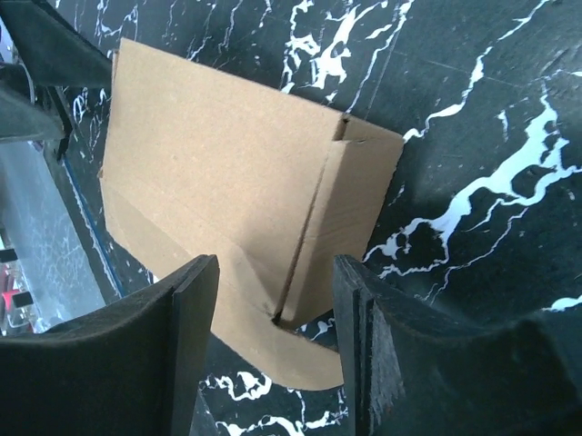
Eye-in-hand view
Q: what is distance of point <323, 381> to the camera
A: 16.4 cm
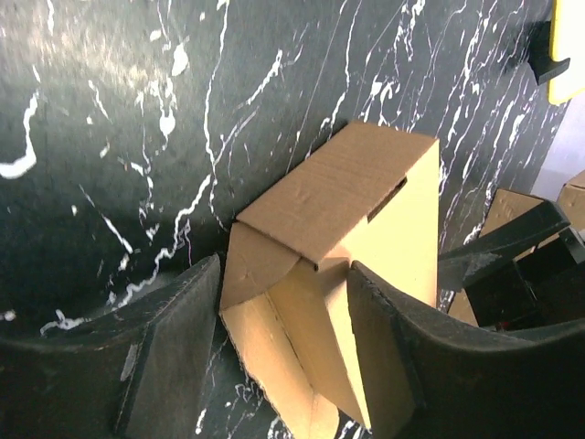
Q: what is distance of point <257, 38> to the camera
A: 14.3 cm
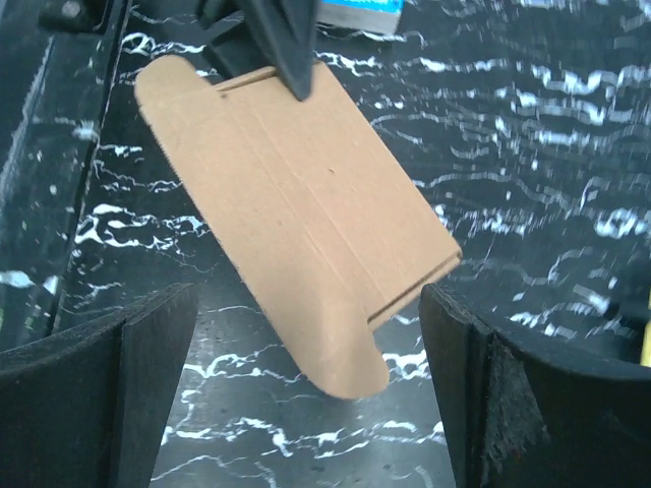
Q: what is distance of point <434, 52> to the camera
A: 45.0 cm
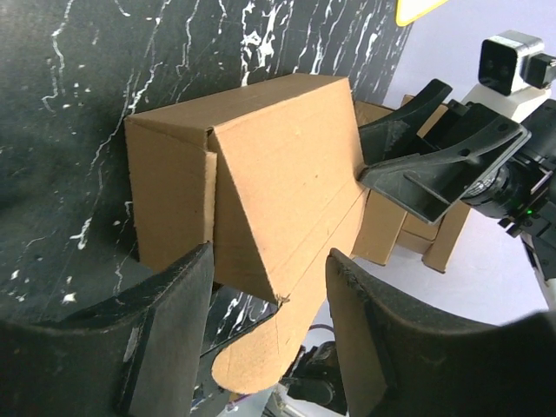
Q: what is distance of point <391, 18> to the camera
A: 51.5 cm
